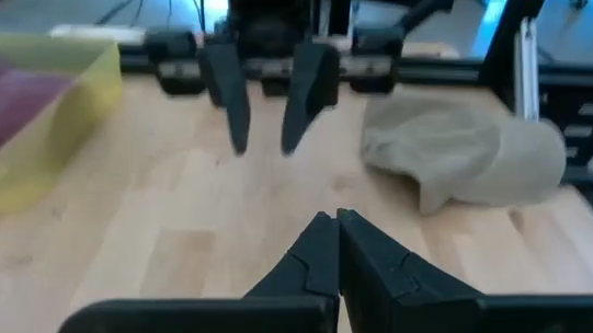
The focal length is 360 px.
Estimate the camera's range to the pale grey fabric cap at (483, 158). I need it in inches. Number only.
13.6
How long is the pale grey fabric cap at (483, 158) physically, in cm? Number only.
20.9
